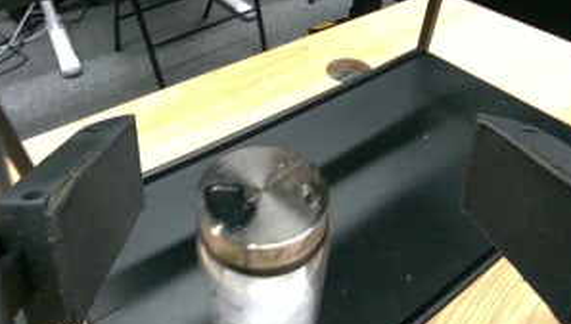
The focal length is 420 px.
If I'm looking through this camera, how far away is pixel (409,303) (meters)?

Estimated at 0.223 meters.

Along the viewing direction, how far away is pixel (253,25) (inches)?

It's 73.8 inches away.

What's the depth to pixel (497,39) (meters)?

It's roughly 0.446 meters from the lens.

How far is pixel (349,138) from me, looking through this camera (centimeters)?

Pixel (349,138) sits about 31.5 centimeters away.

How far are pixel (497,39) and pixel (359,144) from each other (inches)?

That's roughly 9.8 inches.

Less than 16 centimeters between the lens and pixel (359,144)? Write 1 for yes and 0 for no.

0

